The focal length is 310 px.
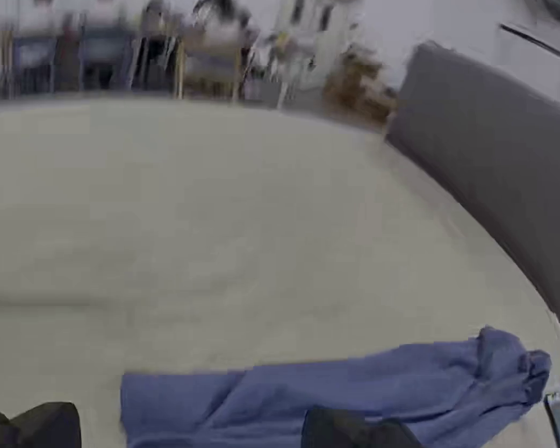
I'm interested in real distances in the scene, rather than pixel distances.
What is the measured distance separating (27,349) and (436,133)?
1415mm

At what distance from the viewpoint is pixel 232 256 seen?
0.51m

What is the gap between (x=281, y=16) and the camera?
5.36 m

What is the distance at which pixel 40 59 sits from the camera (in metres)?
2.25

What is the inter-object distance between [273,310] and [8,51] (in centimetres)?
370.8

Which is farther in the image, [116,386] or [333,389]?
[333,389]

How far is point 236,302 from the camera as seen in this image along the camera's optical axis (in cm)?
42.4

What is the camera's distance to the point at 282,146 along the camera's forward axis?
1094mm

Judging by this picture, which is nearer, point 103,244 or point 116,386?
point 116,386

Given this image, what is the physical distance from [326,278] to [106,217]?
0.42 m

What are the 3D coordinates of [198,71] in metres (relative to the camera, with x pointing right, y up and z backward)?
(-0.680, 1.463, -2.633)

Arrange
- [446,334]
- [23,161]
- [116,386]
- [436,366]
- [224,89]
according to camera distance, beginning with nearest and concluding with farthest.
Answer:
1. [116,386]
2. [436,366]
3. [446,334]
4. [23,161]
5. [224,89]

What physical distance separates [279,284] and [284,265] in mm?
50

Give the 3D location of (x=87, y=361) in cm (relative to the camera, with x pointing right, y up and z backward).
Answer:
(-21.7, -15.7, -27.7)

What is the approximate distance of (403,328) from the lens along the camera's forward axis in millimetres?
465

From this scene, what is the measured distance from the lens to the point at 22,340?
26.2 centimetres

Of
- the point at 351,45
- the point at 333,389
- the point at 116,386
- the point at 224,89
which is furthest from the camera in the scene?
the point at 351,45

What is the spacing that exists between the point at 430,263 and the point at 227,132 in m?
0.83

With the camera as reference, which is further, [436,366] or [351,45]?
[351,45]

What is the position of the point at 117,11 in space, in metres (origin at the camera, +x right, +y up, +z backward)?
(-2.063, 3.273, -3.420)

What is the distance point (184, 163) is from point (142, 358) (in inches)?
23.79

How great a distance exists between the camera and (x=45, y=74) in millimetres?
2368

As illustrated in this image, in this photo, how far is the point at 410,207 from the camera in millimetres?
899
